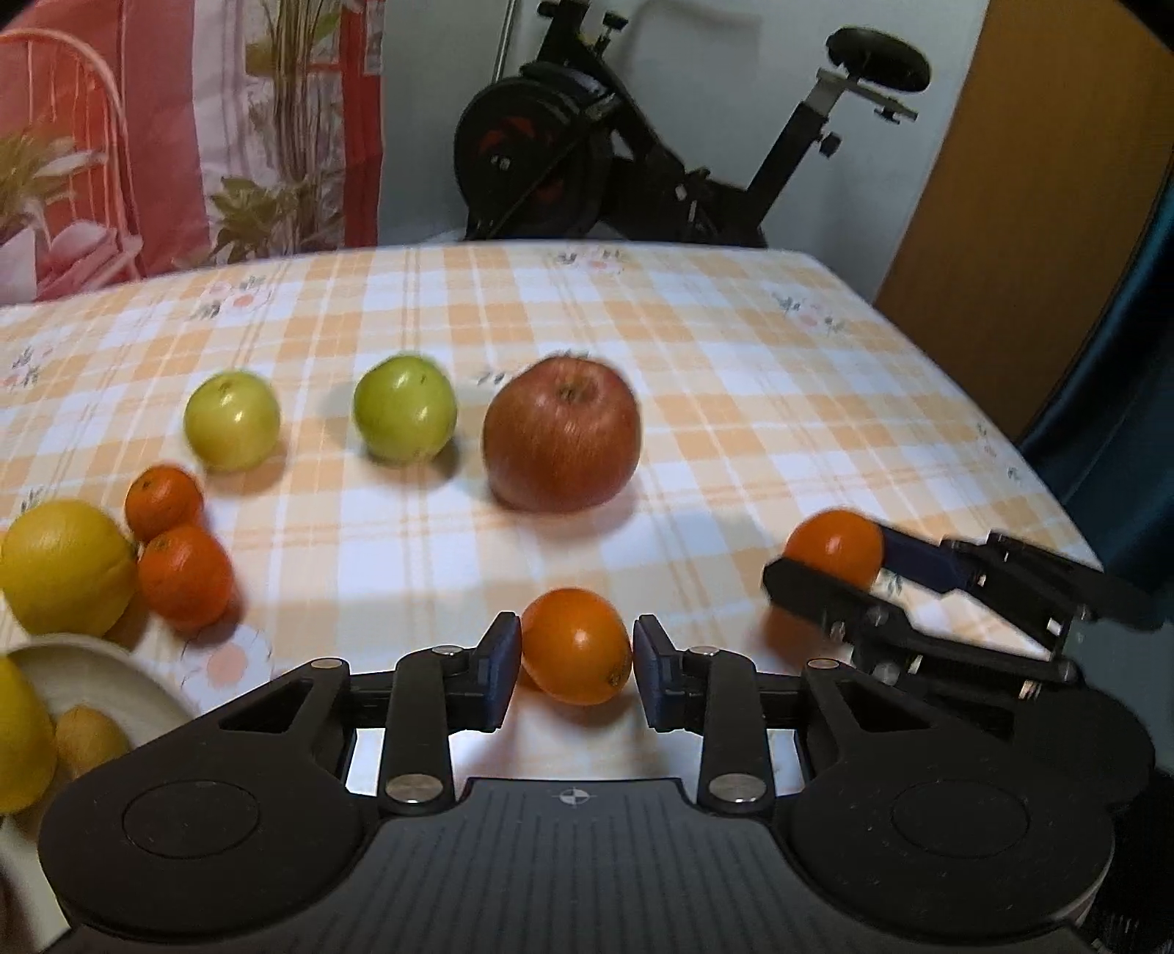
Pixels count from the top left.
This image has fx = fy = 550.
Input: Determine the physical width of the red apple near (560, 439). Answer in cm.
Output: approximately 6.1 centimeters
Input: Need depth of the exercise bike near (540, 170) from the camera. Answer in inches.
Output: approximately 44.5 inches
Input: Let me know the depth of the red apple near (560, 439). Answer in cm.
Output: approximately 19.7 centimeters
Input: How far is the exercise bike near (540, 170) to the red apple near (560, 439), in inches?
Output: approximately 47.2 inches
